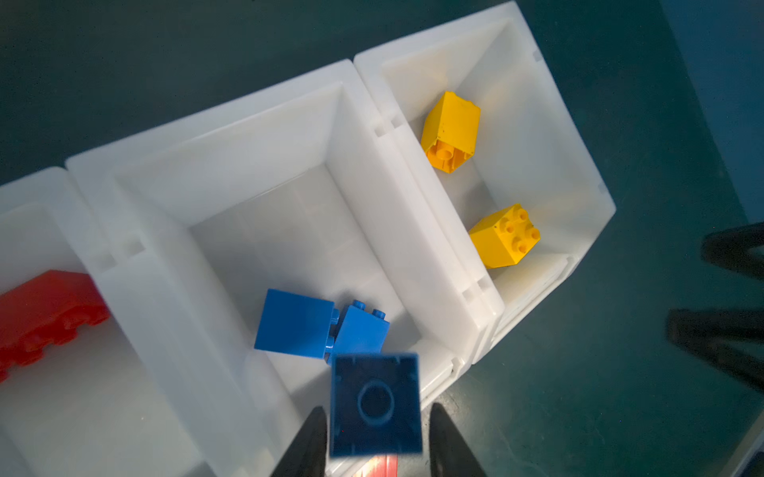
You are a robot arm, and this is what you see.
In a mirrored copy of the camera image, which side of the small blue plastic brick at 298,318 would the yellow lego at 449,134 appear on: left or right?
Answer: left
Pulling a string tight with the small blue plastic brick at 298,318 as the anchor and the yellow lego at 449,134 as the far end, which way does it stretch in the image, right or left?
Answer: right
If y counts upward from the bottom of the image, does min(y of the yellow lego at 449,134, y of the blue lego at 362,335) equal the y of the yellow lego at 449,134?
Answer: no
